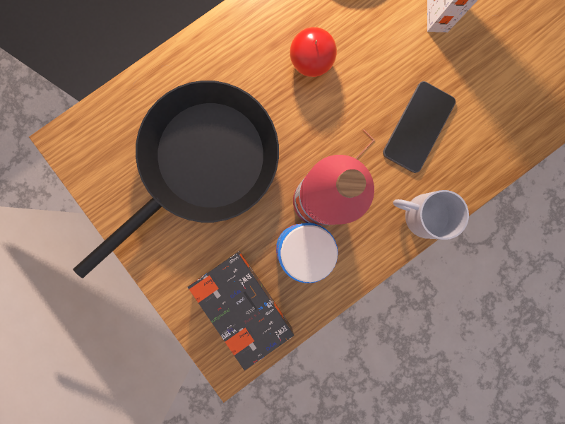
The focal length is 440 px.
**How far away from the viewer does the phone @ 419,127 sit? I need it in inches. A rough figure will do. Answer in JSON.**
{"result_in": 31}

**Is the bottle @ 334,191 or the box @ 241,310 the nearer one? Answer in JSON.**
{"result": "bottle"}

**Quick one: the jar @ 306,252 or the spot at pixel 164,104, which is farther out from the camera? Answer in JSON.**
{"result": "spot at pixel 164,104"}

